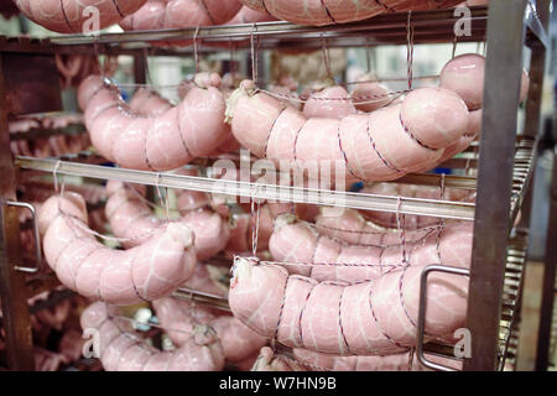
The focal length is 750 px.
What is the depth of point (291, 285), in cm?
126.4
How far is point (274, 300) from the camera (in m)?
1.242
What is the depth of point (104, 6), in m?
1.319
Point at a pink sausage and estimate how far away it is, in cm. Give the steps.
Position in the image: (345, 308)
Edge pixels: (229, 301), (464, 313)
Apparent size = sqrt((464 - 229)**2 + (313 - 301)**2) = 235 px
Physical size ~ 38.2 cm
Depth = focal length * physical size / apparent size = 750 * 38.2 / 235 = 121.9 cm
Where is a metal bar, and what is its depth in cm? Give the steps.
Position in the image: (260, 191)
Edge pixels: (15, 161), (472, 213)
Apparent size = sqrt((472 - 15)**2 + (213 - 161)**2) = 460 px
Physical size ~ 76.9 cm
Depth = focal length * physical size / apparent size = 750 * 76.9 / 460 = 125.4 cm
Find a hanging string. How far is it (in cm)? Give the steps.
Position in the image: (410, 48)
Edge pixels: (409, 11), (410, 88)
Apparent size = sqrt((410 - 409)**2 + (88 - 11)**2) = 77 px
Physical size ~ 12.3 cm
Depth = focal length * physical size / apparent size = 750 * 12.3 / 77 = 119.8 cm
